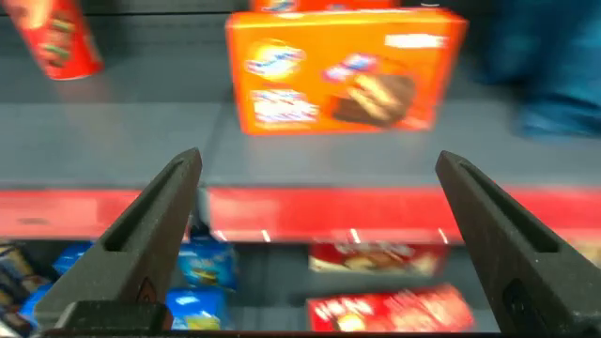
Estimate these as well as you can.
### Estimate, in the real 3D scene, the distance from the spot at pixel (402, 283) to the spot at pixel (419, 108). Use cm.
about 45.0 centimeters

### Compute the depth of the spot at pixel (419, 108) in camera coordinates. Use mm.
about 287 millimeters

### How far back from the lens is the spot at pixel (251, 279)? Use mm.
about 633 millimeters

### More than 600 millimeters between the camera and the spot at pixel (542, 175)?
no

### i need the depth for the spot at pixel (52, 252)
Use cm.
about 60.9 centimeters

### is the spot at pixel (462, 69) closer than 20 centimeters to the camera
no

